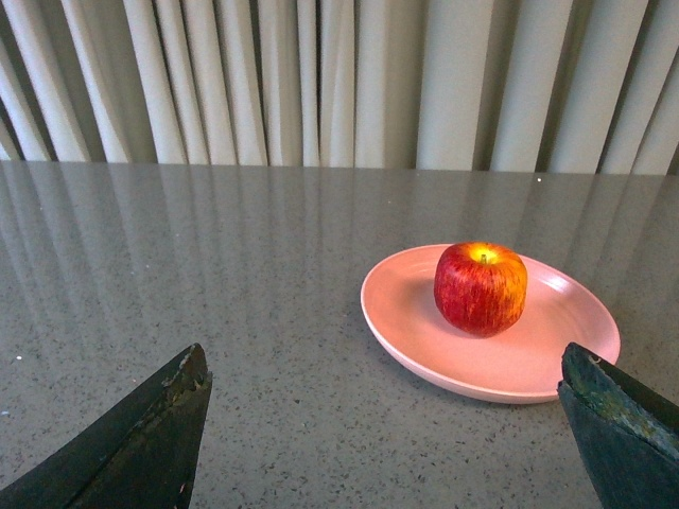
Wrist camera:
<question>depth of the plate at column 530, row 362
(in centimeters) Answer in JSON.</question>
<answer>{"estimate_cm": 31.4}</answer>
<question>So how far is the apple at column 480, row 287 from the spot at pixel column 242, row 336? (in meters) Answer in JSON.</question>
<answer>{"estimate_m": 0.187}</answer>
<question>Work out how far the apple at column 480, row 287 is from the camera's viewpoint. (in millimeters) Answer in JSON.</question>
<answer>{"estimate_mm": 302}</answer>
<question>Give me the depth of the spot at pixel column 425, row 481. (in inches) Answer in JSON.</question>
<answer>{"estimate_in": 9.2}</answer>
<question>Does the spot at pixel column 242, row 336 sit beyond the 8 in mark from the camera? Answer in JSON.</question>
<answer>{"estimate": true}</answer>
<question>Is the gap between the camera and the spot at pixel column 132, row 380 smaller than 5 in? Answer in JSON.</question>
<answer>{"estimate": false}</answer>
